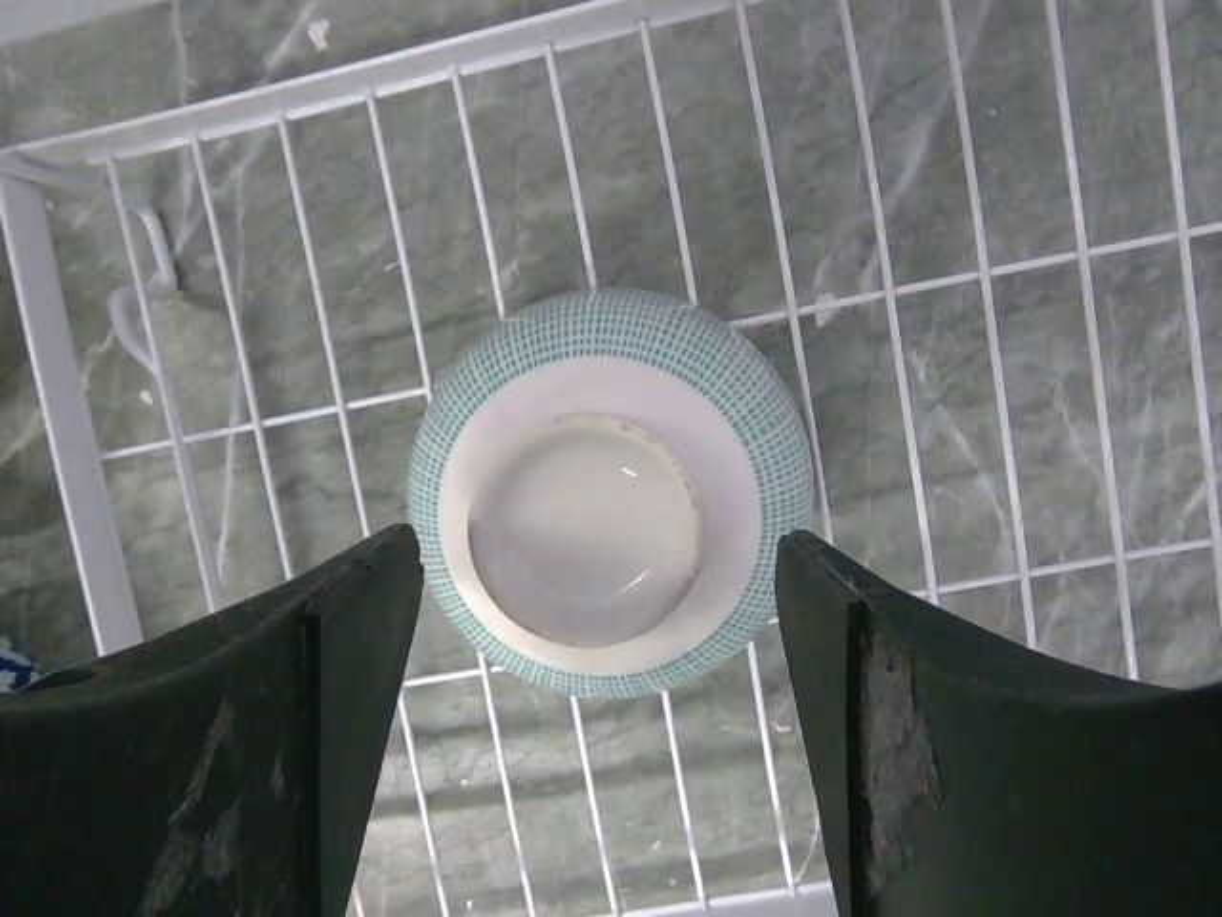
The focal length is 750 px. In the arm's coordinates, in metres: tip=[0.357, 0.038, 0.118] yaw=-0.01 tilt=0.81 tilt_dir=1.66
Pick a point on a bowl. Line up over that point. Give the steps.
Bowl: at (608, 476)
Where the gripper would land: (614, 530)
Error right in the image ≈ -0.001 m
Error up in the image ≈ 0.011 m
Image right, in the arm's axes = (cos(yaw), sin(yaw)) = (cos(-0.01), sin(-0.01)) = (1.000, -0.010)
Image up, in the arm's axes = (-sin(yaw), cos(yaw)) = (0.010, 1.000)
Move = error right × image right + error up × image up = -0.001 × (1.000, -0.010) + 0.011 × (0.010, 1.000) = (-0.001, 0.011) m
Target = tip + move = (0.357, 0.038) + (-0.001, 0.011) = (0.356, 0.049) m
Length of the move = √((-0.001)² + 0.011²) = 0.011 m
Lined up already (within 0.02 m)? 0.011 < 0.02, so yes
